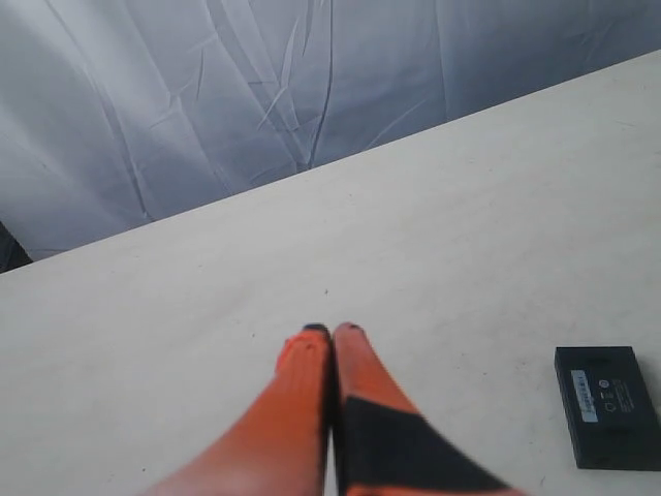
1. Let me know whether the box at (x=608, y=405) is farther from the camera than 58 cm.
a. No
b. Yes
a.
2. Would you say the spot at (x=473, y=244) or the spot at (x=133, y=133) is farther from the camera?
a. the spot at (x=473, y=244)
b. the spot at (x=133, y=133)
b.
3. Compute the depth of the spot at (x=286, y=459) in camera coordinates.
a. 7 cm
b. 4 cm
a.
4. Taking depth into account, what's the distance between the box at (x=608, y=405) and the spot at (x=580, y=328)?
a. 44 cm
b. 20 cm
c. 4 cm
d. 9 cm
d.
